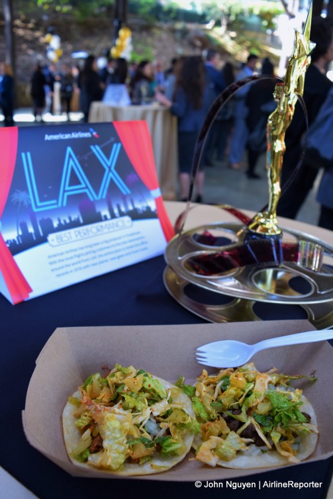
Depth-wise, of the taco at [128, 423] and the gold statuette, the nearer is the taco.
From the gold statuette at [283, 124] to the taco at [128, 423] it is thirty-one centimetres.
From the lens, the spot at [216, 266] is about sixty-four centimetres away.
In this image, the depth of the spot at [162, 315] is roughly sixty-two centimetres.
Measured from the camera, the spot at [246, 411] is fifty-five centimetres away.
The spot at [24, 346] sits fifty-nine centimetres from the camera.
